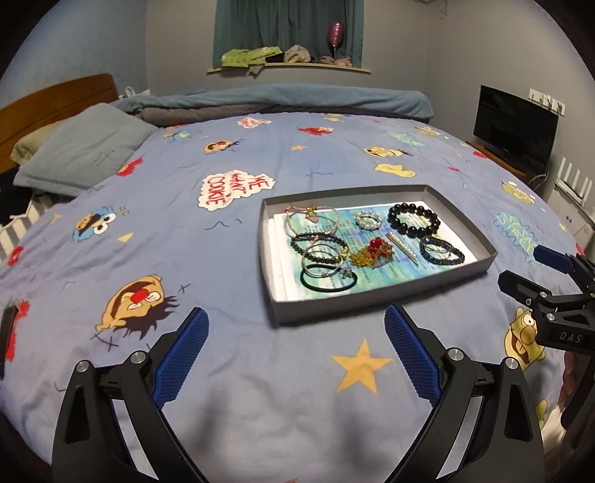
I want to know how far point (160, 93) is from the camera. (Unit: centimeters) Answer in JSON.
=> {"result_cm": 161}
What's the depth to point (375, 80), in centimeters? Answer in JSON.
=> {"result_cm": 184}
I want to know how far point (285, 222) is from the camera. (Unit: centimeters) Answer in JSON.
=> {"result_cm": 34}
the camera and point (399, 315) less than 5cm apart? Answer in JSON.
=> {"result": false}
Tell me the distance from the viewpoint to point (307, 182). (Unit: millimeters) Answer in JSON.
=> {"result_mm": 436}
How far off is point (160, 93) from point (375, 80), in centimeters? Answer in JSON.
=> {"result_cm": 222}
